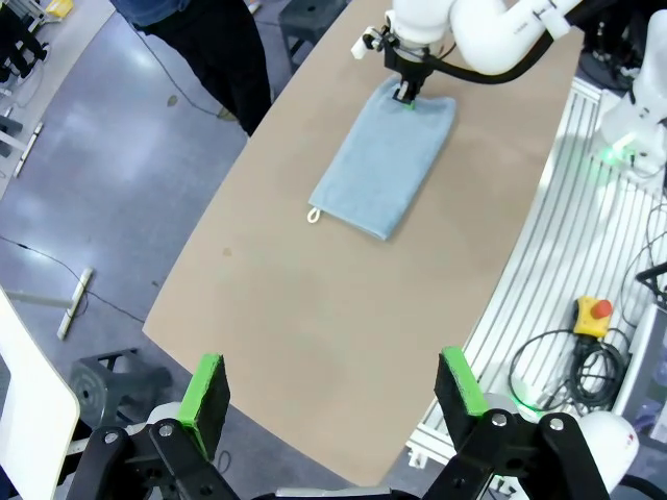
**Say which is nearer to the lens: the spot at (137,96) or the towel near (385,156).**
towel near (385,156)

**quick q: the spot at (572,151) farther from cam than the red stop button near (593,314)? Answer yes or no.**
yes

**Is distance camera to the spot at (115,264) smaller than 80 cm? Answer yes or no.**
no

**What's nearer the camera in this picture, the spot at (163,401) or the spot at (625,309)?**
spot at (625,309)

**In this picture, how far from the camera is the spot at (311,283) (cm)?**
71.8

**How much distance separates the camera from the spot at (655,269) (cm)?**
58.8

